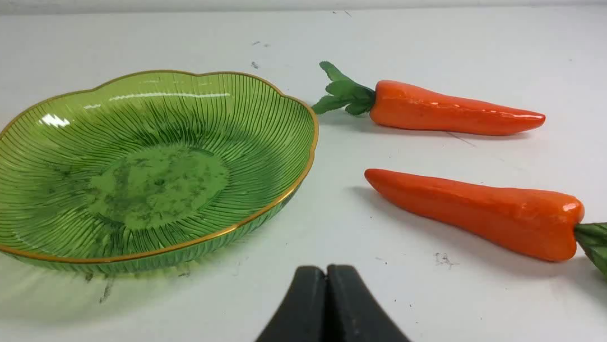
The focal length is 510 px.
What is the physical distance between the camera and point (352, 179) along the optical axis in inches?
15.30

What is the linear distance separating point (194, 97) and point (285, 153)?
0.11 metres

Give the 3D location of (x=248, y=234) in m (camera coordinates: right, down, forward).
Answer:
(-0.037, 0.043, 0.341)

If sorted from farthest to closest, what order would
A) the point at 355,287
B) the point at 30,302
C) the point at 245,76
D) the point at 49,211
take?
the point at 245,76
the point at 49,211
the point at 30,302
the point at 355,287

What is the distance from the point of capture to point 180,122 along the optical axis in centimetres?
44.4

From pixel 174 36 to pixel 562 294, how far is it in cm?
51.1

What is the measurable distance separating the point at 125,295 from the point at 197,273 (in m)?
0.04

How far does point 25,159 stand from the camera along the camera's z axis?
377mm

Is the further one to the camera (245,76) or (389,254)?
(245,76)

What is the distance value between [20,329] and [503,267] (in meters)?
0.28

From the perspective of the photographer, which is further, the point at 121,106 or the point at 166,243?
the point at 121,106

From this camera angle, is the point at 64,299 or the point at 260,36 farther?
the point at 260,36

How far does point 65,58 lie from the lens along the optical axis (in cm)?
58.0

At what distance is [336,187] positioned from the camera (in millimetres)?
381

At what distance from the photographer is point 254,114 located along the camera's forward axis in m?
0.43

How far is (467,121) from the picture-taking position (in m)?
0.43

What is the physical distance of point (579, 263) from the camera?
0.31m

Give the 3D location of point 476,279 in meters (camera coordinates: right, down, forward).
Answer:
(0.103, 0.065, 0.304)

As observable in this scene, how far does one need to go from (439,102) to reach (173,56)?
0.31m

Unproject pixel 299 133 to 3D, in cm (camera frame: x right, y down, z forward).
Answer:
(-0.3, -2.9, 39.1)

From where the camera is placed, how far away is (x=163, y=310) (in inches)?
11.42

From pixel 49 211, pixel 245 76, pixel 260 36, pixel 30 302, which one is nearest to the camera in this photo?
pixel 30 302

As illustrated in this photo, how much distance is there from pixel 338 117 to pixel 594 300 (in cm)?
25.5
